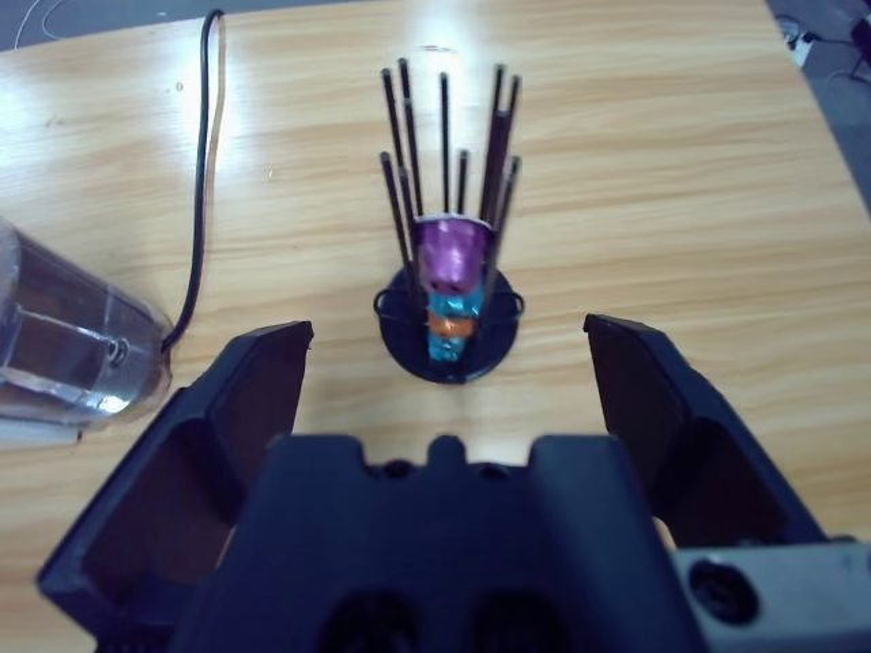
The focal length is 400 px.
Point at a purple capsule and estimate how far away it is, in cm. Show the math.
Pixel: (452, 250)
Endpoints: (453, 216), (453, 294)
Apparent span = 294 - 216 = 78 px
Actual span ≈ 3.4 cm
Depth = focal length · actual span / apparent span = 400 · 3.4 / 78 = 17.4 cm
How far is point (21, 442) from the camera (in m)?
0.267
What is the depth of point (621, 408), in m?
0.105
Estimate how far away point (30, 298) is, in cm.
19.2
